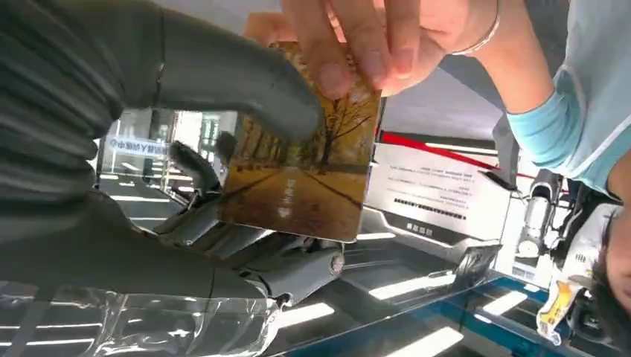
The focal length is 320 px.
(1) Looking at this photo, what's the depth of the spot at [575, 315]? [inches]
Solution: Looks like 60 inches.
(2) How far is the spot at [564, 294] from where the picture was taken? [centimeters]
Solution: Depth: 149 centimeters.
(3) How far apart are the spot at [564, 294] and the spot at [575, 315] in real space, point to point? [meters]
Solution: Close to 0.13 meters.
